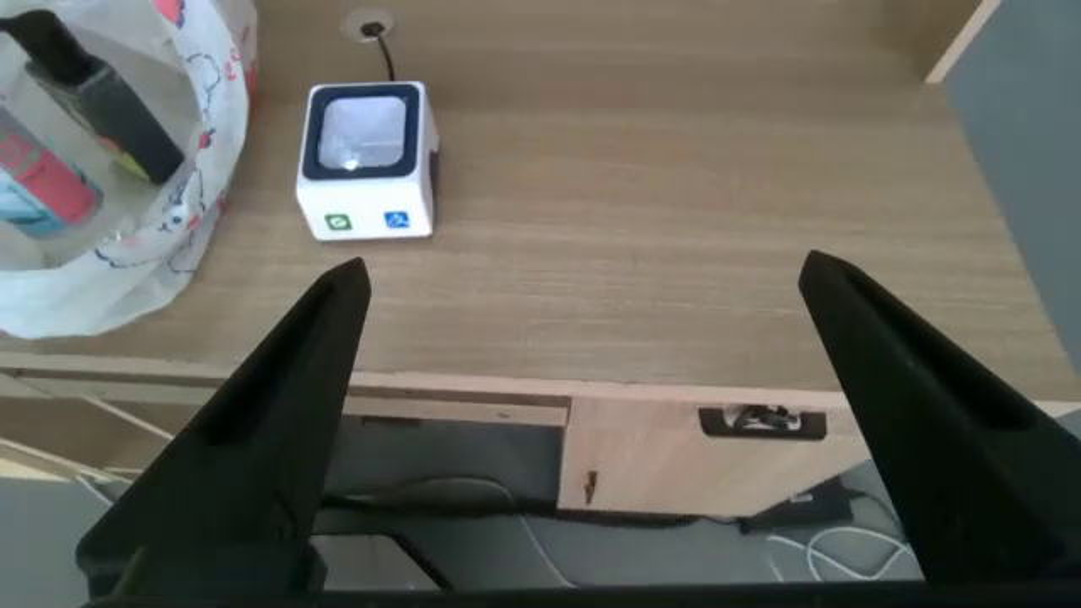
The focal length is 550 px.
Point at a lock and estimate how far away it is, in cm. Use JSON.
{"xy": [762, 421], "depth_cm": 46.1}
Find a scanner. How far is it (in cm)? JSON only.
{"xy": [365, 156], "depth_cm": 40.9}
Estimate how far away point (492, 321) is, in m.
0.405
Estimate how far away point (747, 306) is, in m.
0.423
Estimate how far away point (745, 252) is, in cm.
44.7
